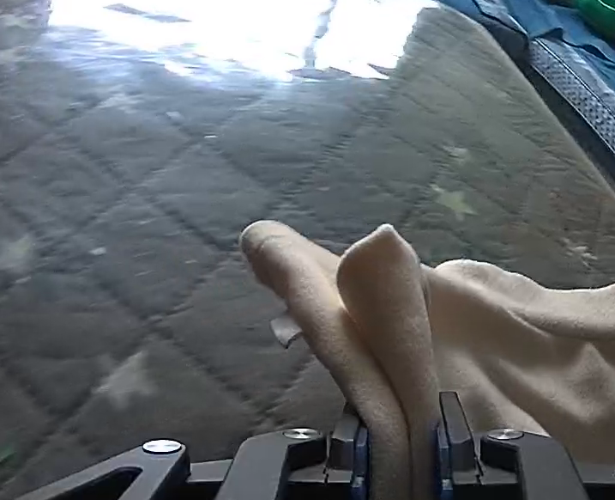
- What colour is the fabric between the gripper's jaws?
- Cream or beige
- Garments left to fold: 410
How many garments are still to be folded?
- 410 garments
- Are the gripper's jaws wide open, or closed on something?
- Closed on some fabric
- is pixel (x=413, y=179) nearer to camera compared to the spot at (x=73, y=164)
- nope
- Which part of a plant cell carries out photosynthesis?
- The chloroplast
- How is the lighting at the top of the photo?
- There is a very bright, washed-out glare at the top of the photo.
